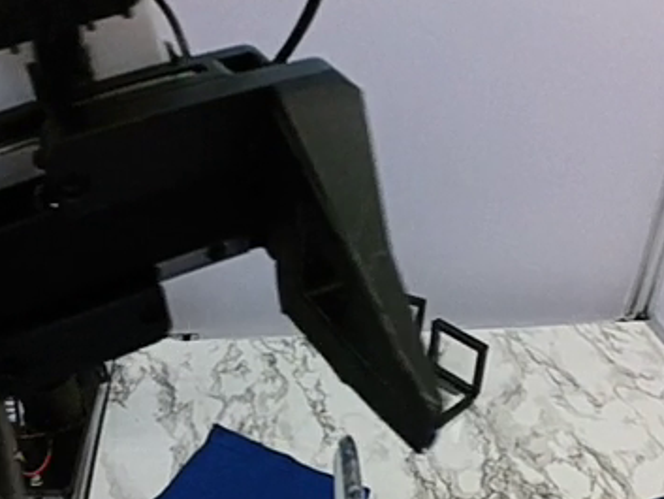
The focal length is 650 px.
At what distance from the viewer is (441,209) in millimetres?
801

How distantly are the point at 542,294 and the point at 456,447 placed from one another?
34.3 cm

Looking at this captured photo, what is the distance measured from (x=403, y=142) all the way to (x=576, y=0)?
273 mm

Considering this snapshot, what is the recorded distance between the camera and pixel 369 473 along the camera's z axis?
58.4cm

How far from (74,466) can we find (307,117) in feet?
1.754

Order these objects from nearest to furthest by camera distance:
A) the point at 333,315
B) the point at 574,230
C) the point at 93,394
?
the point at 333,315 → the point at 93,394 → the point at 574,230

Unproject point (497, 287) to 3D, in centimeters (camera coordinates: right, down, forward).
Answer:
(22.6, 4.9, 86.6)

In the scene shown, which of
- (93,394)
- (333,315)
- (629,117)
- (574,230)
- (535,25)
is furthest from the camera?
(574,230)

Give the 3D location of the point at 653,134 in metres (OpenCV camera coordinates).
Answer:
(0.428, -0.162, 0.790)

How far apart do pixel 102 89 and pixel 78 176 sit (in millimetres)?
25

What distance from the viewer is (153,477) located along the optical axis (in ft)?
1.847

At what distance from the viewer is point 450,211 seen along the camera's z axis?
0.805 m

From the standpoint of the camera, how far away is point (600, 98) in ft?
2.485

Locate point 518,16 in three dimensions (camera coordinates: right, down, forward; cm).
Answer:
(21.3, -27.3, 70.0)

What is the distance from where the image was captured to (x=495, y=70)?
728 mm

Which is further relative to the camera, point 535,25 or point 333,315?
point 535,25

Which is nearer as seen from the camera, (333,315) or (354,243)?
(354,243)

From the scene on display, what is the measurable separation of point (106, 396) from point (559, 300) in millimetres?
622

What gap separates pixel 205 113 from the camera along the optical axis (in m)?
0.137

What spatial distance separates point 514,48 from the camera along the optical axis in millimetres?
718

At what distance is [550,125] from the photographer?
0.767 meters

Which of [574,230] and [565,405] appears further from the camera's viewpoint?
[574,230]

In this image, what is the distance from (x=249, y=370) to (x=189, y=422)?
0.348 feet
